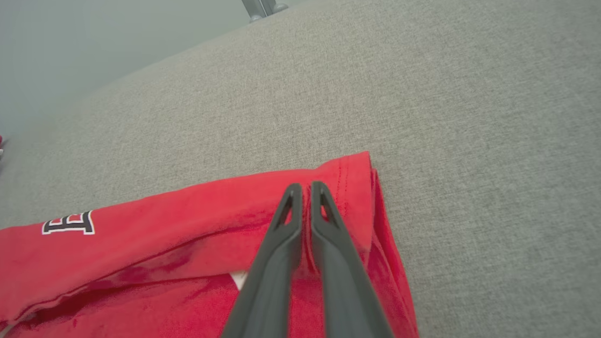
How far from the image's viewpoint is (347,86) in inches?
8.42

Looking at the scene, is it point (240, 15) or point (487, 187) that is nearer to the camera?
point (487, 187)

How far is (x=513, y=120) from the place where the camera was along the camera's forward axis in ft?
0.53

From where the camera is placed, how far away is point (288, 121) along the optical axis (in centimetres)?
21.3

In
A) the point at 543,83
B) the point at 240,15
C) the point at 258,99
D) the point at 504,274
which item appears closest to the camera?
the point at 504,274

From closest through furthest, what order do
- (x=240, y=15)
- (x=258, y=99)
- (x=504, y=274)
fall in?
(x=504, y=274) → (x=258, y=99) → (x=240, y=15)

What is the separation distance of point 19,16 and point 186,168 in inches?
26.51

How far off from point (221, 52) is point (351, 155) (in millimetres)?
238

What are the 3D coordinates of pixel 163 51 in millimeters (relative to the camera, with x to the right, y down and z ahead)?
(-336, -290, 639)

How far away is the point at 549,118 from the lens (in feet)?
0.51

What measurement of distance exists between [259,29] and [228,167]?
8.35 inches

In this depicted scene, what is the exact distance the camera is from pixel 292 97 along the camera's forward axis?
22.7cm

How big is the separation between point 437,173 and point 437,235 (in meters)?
0.04

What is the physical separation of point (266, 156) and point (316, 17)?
0.19 m

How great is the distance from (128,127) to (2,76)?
27.06 inches

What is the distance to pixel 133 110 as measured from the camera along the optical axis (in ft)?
1.01

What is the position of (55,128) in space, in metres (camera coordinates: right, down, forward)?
(-0.354, -0.059, 0.366)

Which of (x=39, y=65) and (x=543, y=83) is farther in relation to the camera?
(x=39, y=65)

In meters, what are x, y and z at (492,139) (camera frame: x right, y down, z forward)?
(0.115, -0.018, 0.158)

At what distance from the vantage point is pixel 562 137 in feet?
0.48

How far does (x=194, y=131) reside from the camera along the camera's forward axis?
9.63 inches

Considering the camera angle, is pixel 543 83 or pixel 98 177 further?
pixel 98 177

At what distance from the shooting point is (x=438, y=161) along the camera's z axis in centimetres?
16.1
